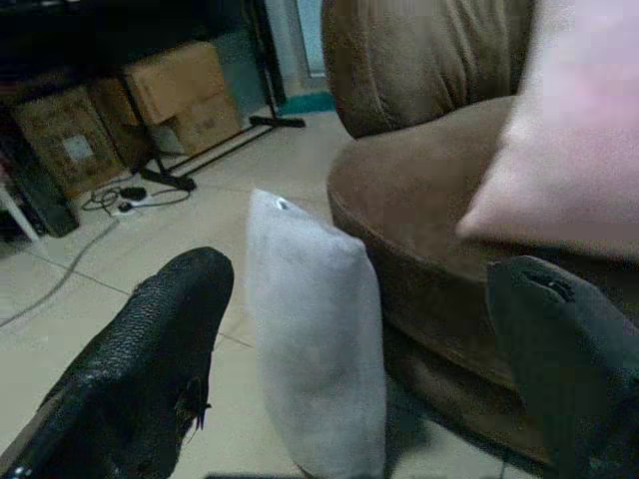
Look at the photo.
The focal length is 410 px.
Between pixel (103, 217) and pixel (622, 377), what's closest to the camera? pixel (622, 377)
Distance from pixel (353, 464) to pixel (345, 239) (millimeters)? 312
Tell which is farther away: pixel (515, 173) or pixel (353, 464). pixel (353, 464)
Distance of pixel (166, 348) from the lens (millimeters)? 67
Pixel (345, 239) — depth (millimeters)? 418
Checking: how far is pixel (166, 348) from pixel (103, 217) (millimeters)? 1684
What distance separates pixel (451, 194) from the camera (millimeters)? 438
